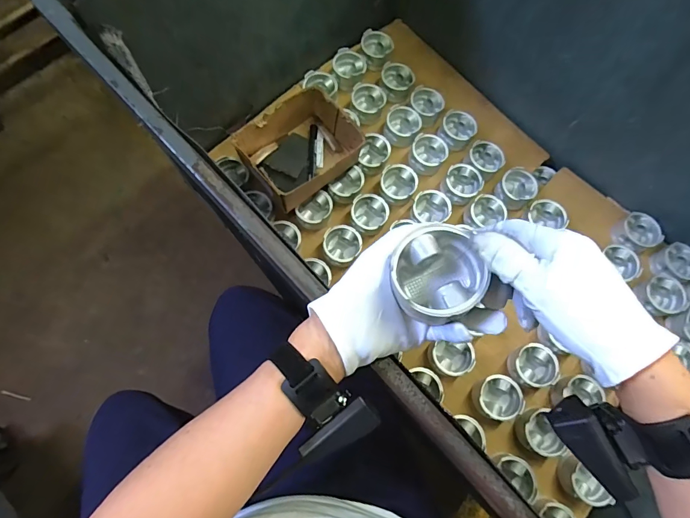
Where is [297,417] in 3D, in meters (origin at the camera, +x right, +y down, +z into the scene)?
(-0.038, 0.127, 0.305)

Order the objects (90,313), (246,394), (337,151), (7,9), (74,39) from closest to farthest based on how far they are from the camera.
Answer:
(246,394), (74,39), (337,151), (90,313), (7,9)

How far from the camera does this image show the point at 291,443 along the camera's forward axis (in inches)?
12.44

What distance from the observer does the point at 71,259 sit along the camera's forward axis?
1063 millimetres

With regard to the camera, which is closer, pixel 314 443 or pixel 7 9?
pixel 314 443

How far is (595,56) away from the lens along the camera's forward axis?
70.9cm

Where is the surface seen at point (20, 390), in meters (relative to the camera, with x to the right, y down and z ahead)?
(-0.819, 0.330, 0.965)

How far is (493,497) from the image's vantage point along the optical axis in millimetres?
328

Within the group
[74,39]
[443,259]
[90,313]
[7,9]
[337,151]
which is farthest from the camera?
[7,9]

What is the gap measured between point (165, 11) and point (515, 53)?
0.682 meters

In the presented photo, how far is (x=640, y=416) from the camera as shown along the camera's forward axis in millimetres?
255

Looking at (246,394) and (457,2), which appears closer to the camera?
(246,394)

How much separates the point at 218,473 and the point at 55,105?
1367 millimetres

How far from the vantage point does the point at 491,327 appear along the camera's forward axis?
1.048 ft

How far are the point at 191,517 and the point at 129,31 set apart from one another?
0.633 m

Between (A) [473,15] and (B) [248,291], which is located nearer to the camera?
(B) [248,291]

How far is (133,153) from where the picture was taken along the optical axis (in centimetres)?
115.8

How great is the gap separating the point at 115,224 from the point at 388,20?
939mm

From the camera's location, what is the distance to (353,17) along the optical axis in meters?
0.900

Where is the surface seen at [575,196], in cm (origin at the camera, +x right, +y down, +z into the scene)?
(51.3, -14.0, 85.5)

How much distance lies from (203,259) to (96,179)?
417 mm

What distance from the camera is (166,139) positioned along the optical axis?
41.7cm

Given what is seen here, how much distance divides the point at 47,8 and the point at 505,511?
0.727 m
